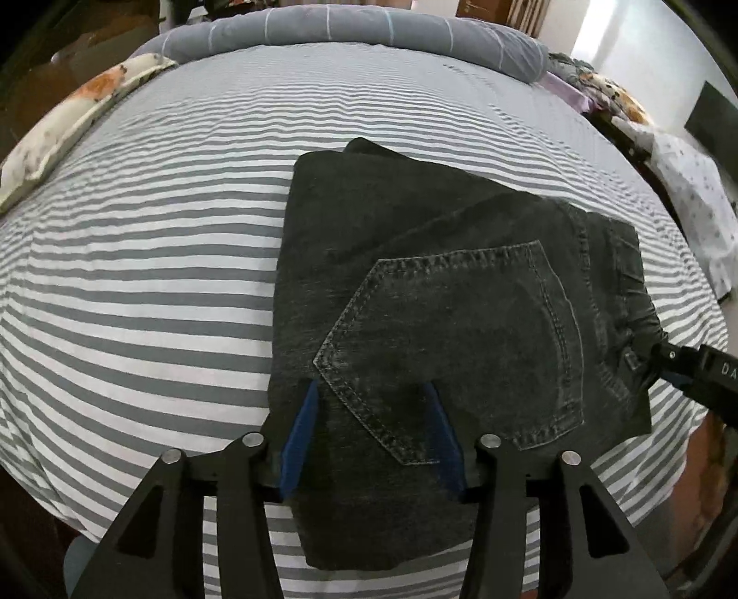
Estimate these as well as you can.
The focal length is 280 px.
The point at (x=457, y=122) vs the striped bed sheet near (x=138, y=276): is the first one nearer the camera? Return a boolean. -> False
